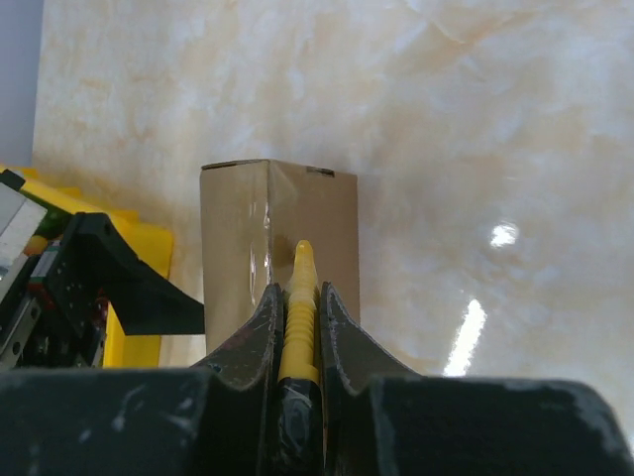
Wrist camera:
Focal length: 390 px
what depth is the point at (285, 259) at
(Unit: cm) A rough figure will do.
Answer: 19 centimeters
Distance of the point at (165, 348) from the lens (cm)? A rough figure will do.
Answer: 40 centimeters
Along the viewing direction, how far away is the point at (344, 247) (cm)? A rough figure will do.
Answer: 25 centimeters
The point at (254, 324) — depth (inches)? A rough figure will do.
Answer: 4 inches
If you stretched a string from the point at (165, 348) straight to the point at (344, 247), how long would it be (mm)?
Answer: 254 millimeters
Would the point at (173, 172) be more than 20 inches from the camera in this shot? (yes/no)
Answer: no
